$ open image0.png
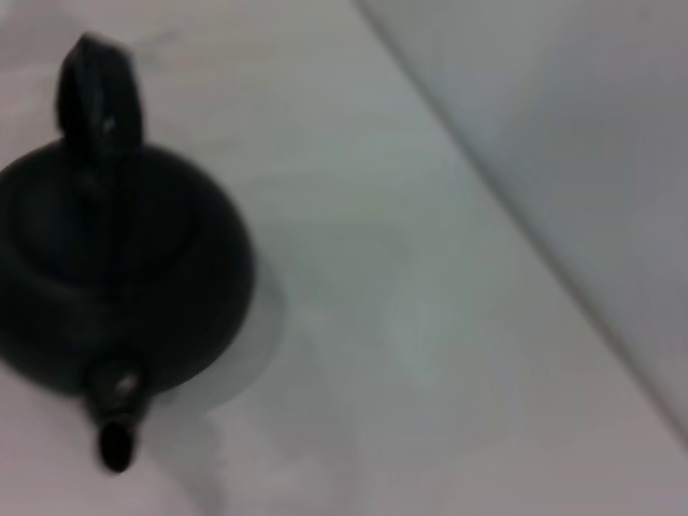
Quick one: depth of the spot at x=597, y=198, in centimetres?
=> 38.1 cm
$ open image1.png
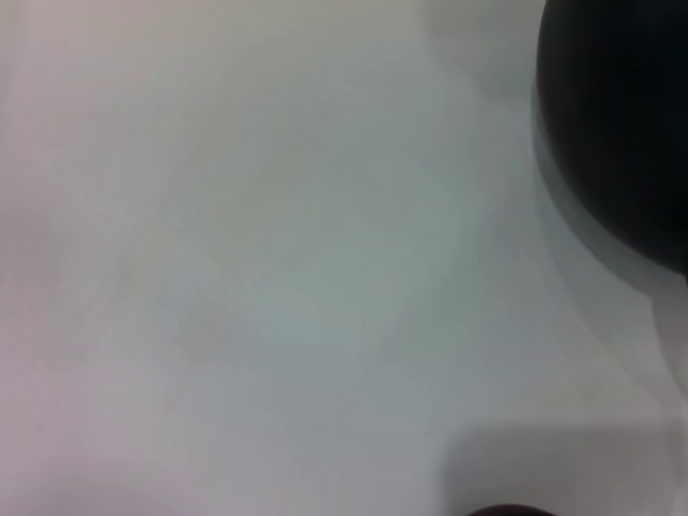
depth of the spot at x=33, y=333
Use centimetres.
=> 18.1 cm
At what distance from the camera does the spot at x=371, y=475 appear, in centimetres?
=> 18.7 cm
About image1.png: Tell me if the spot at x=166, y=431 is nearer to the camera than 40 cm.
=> Yes
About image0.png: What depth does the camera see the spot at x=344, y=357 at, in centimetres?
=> 34.5 cm
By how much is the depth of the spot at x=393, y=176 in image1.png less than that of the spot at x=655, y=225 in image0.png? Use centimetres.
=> 14.8 cm
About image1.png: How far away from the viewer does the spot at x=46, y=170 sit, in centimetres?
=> 19.1 cm
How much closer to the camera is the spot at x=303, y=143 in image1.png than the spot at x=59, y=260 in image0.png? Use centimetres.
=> 5.0 cm
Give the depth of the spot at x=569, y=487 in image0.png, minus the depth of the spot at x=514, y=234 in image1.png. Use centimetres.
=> 12.1 cm
